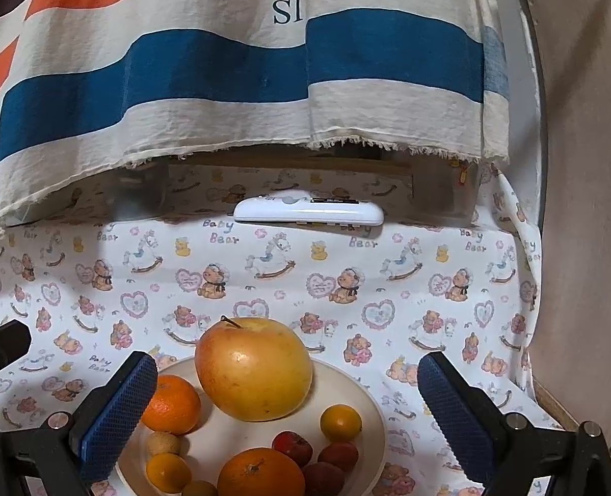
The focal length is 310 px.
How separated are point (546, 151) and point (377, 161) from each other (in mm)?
242

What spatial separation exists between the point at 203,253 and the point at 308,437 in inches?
7.63

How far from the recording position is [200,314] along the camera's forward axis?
308mm

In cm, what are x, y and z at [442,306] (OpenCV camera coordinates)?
(14.9, 6.2, 31.4)

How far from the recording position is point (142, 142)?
21.6 cm

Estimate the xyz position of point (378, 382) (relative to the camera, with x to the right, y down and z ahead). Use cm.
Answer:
(7.5, 13.4, 28.8)

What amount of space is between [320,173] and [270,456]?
350 millimetres

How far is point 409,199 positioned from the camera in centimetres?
39.7

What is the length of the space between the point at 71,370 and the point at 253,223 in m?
0.255

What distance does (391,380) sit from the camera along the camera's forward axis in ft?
0.984

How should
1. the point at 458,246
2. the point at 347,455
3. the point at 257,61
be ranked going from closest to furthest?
the point at 347,455 → the point at 257,61 → the point at 458,246

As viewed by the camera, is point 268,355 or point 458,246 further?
point 458,246

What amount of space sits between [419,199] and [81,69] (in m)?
0.389

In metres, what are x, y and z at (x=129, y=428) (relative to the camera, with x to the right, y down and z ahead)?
(-0.053, 0.055, 0.073)

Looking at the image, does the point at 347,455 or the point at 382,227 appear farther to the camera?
the point at 382,227

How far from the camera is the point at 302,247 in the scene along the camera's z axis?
11.67 inches

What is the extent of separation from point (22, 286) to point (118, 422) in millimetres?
399

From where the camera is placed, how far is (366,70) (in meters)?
0.211

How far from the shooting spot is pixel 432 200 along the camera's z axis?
32.8cm

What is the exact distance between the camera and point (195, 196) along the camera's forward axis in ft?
1.277

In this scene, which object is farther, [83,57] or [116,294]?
[116,294]

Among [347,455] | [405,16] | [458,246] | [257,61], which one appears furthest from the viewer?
[458,246]

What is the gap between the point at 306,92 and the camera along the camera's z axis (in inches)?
11.87
